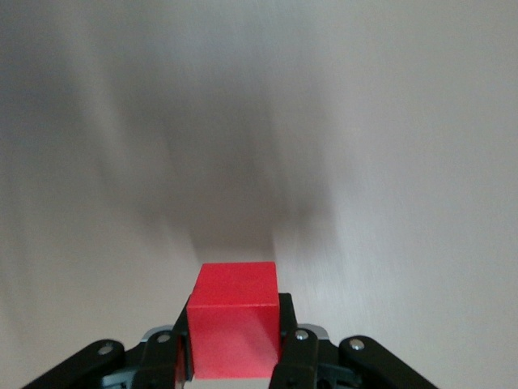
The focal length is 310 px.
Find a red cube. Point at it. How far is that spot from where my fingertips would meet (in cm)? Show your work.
Where the fingertips would meet: at (240, 309), depth ≈ 16.4 cm
Red cube: at (235, 325), depth ≈ 11.7 cm
Ahead = object depth - fingertip depth = 11.7 - 16.4 = -4.7 cm
Right of the fingertips ≈ 0.1 cm
Down from the fingertips ≈ -1.1 cm
Total distance = sqrt(ahead^2 + right^2 + down^2) = sqrt((-4.7)^2 + 0.1^2 + (-1.1)^2) = 4.8 cm
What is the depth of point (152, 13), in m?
0.191
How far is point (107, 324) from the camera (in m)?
0.216
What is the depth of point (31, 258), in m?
0.214
